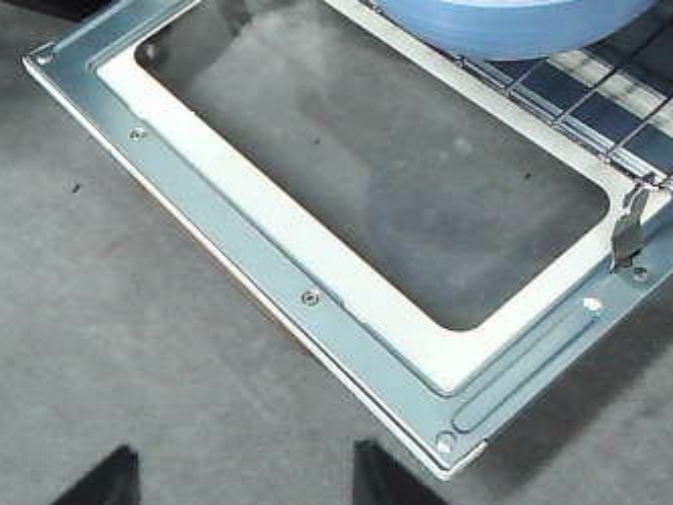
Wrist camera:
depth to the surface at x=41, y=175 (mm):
460
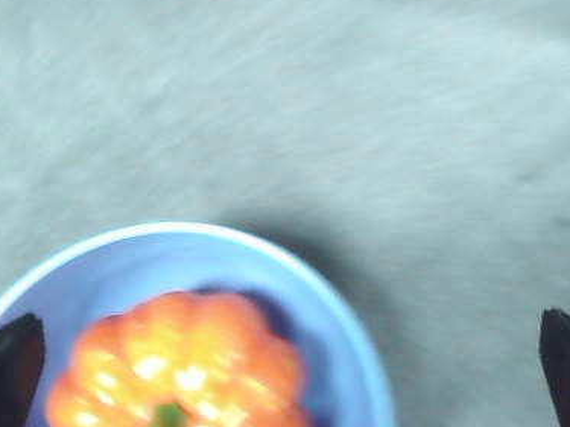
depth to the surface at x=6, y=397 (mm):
111
